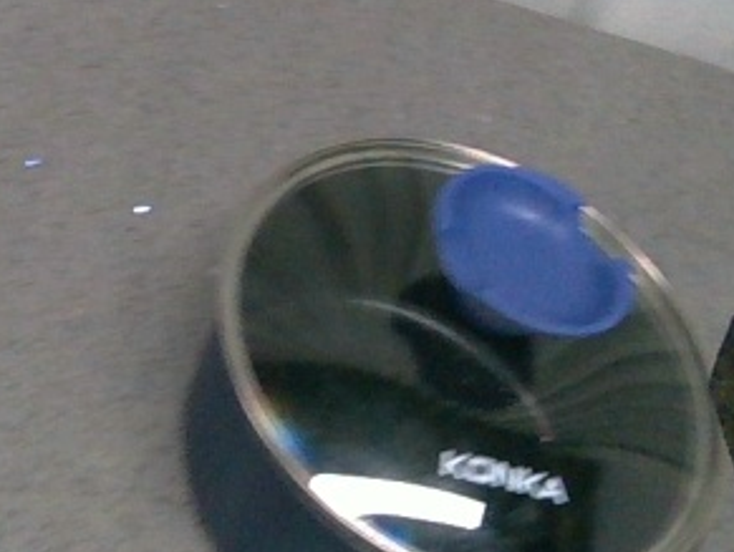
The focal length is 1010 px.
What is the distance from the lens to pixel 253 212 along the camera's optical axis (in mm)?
335

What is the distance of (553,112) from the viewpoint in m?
0.59

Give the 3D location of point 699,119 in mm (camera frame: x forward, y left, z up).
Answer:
(637, -197, 95)

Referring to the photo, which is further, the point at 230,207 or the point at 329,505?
the point at 230,207

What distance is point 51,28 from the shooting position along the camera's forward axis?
19.22 inches

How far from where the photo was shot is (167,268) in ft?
1.38

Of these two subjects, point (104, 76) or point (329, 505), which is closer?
point (329, 505)

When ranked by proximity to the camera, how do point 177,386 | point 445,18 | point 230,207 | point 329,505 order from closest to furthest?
1. point 329,505
2. point 177,386
3. point 230,207
4. point 445,18

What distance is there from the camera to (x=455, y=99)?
567mm

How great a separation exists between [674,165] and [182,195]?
11.67 inches

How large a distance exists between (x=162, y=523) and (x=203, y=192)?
0.16 metres

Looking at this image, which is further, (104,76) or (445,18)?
(445,18)

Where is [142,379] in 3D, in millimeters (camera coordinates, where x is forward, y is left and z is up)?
(383, 86, -40)

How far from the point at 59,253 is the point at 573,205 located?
207 millimetres

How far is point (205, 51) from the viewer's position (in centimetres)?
52.0

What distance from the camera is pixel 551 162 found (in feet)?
1.84

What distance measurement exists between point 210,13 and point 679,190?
0.905 feet

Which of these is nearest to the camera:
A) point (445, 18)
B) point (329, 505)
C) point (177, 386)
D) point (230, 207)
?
point (329, 505)

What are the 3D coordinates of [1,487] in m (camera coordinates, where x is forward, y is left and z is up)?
(0.337, 0.124, -0.073)

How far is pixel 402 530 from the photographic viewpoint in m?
0.28

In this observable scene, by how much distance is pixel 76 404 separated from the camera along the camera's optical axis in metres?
0.37

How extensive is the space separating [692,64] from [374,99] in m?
0.25
